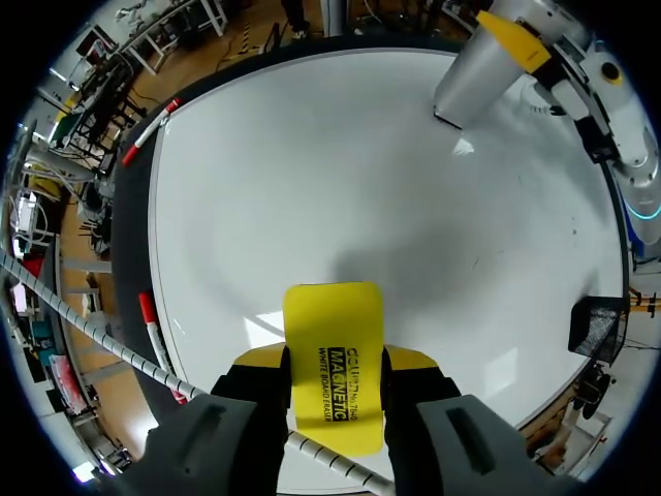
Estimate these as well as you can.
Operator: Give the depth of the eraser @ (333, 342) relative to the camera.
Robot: Roughly 0.099 metres.
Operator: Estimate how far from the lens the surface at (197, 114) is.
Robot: Roughly 0.211 metres.
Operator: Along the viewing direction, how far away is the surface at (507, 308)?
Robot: Roughly 0.168 metres.
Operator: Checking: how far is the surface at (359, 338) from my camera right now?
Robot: Roughly 0.099 metres.
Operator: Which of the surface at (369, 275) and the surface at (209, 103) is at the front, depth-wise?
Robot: The surface at (369, 275).
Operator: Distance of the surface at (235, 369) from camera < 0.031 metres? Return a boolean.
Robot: False
